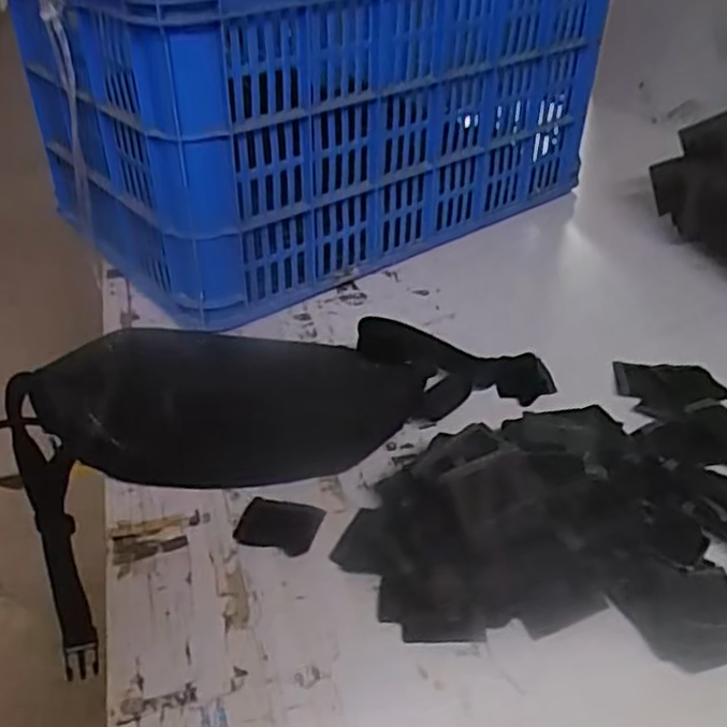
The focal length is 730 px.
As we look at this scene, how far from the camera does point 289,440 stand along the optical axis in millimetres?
534

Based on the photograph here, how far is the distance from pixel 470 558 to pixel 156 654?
19.2cm

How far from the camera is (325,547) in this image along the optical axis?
1.590 feet

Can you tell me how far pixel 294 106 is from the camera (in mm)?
623

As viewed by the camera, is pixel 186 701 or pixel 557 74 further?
pixel 557 74

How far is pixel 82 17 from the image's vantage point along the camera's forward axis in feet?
1.963

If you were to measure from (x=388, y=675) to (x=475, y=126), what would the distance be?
583mm

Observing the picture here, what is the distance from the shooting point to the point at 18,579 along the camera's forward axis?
1384 mm

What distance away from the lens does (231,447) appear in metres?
0.539

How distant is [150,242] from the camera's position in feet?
2.355

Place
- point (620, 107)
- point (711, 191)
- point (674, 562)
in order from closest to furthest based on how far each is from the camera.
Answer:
point (674, 562)
point (711, 191)
point (620, 107)

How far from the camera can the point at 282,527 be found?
497 millimetres

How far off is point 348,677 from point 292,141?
1.465ft

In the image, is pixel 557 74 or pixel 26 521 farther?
pixel 26 521

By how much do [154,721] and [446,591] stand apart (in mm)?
176

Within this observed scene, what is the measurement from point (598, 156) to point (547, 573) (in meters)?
1.077

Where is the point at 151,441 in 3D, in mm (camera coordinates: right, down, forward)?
(-159, 59, 541)

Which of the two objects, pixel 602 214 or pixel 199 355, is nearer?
pixel 199 355

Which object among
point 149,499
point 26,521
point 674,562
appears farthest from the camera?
point 26,521

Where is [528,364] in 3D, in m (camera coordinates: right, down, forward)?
(0.136, 0.001, 0.612)

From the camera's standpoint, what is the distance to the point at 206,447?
0.539m

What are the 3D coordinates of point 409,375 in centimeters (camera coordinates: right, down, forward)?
(3.3, 0.8, 52.9)

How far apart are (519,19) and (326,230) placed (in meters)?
0.298
